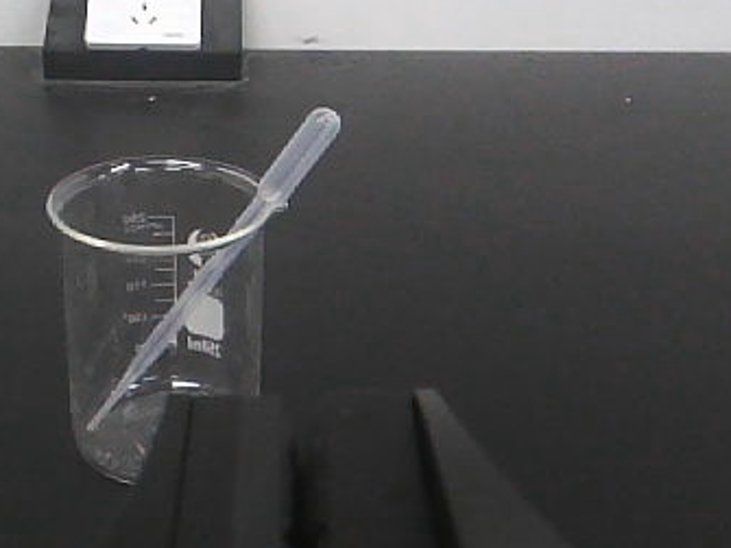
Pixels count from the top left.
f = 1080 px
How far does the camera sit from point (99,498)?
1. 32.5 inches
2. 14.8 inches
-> 2.
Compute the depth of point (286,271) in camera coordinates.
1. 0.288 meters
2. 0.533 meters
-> 2.
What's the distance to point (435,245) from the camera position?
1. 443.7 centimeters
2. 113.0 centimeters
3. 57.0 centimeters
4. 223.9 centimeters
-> 3.
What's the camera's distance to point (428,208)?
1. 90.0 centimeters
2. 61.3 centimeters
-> 2.
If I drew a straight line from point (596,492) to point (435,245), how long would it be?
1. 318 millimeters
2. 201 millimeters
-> 2.
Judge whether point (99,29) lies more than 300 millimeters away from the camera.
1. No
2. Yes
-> 2.
